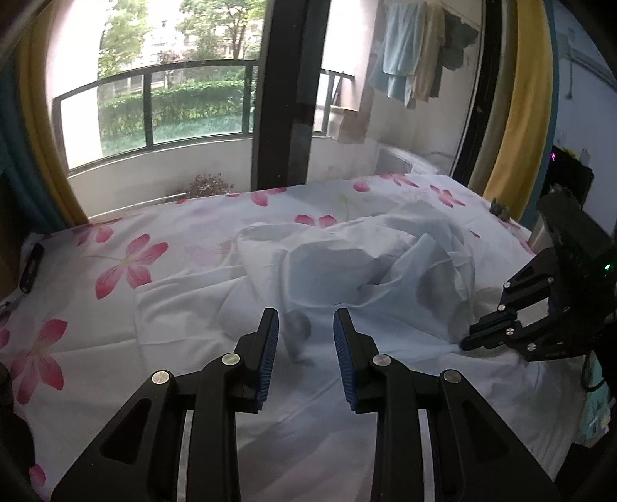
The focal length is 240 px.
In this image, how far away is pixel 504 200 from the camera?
56.4 cm

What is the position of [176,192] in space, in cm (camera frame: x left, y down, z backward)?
(93.2, -43.0, -149.2)

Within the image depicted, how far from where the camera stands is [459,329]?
171 millimetres

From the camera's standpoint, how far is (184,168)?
4.745 feet

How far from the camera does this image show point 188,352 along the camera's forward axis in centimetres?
15.0

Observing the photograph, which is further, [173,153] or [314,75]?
[173,153]

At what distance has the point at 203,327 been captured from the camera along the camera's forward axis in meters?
0.170

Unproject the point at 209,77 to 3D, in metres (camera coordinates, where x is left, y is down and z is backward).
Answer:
(0.669, -1.202, -1.216)

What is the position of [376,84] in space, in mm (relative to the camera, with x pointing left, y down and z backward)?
(-458, -1090, -1228)

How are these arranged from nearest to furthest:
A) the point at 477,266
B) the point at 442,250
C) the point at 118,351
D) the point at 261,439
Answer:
the point at 261,439 < the point at 118,351 < the point at 442,250 < the point at 477,266

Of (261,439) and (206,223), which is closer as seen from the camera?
(261,439)

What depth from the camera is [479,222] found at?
1.296ft

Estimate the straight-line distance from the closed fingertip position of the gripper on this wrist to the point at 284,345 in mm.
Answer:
45

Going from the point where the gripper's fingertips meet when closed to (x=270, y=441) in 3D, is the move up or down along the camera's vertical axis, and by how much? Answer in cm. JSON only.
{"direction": "down", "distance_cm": 8.1}

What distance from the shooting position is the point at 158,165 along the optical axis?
1339 millimetres

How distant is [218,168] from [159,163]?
447 mm

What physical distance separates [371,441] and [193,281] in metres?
0.200

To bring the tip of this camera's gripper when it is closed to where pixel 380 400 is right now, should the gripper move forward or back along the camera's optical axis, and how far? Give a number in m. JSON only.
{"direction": "back", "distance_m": 0.065}

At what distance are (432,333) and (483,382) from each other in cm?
7.8

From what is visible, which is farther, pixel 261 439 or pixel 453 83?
pixel 453 83

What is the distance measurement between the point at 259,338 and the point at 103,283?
8.34 inches

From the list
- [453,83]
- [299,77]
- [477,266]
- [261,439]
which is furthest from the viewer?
[453,83]

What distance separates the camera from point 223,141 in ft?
4.916

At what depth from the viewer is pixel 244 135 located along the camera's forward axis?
1608mm

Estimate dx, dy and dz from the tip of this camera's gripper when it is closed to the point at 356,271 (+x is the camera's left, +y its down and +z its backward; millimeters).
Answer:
(-39, -20, -52)

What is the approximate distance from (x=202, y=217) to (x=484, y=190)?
2.762 feet

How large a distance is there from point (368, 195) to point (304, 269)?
28.4cm
